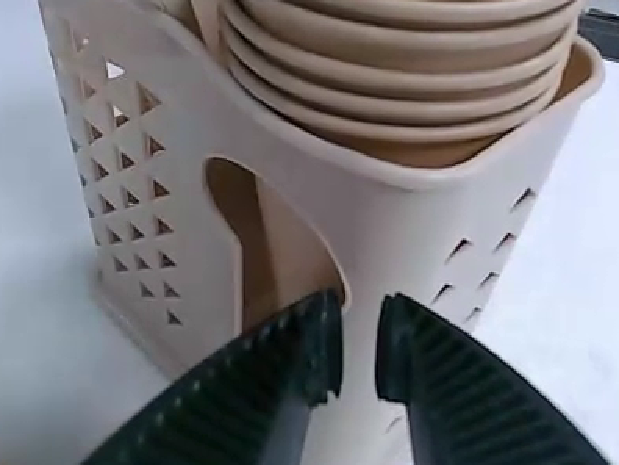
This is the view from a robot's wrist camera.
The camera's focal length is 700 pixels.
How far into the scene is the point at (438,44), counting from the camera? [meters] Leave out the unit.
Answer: 0.111
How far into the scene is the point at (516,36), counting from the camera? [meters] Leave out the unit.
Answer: 0.113
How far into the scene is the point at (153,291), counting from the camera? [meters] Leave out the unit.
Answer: 0.243
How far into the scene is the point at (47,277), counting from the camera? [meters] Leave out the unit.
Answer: 0.298
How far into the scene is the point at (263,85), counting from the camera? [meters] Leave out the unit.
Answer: 0.135
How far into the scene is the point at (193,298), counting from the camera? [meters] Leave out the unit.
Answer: 0.220
